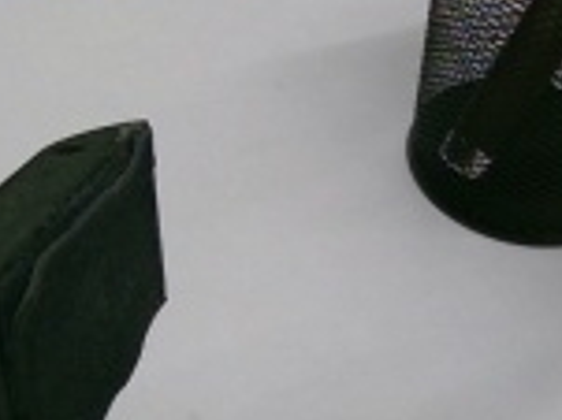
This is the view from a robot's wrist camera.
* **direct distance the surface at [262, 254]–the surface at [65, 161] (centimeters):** 15.4
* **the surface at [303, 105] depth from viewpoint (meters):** 0.299
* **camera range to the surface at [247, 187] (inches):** 10.6
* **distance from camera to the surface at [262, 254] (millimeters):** 249
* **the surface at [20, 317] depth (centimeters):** 7.6
